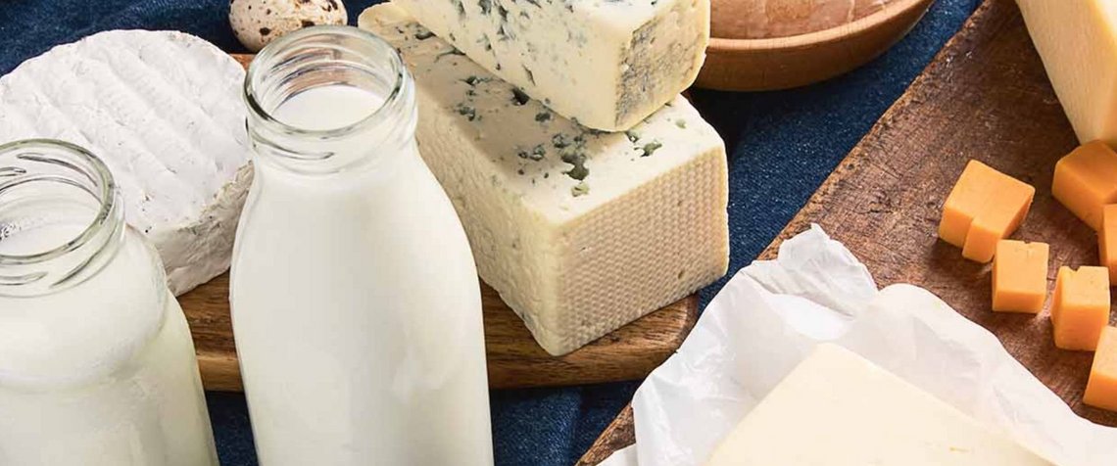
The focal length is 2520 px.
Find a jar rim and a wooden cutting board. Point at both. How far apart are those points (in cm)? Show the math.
Jar rim: pixel (309, 36), depth ≈ 62.0 cm
Wooden cutting board: pixel (501, 340), depth ≈ 80.9 cm
Offset in the image plane ≈ 9.3 cm
Depth offset = 80.9 − 62.0 = 18.9 cm
Straight-line distance = √(offset in the image plane² + depth offset²) = √(9.3² + 18.9²) = 21.1 cm
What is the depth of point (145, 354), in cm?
65.4
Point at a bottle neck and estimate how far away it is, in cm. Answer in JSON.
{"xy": [328, 102], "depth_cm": 62.1}
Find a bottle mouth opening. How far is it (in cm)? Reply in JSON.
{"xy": [323, 70], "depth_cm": 62.3}
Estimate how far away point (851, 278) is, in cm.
79.0
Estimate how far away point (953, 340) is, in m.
0.768
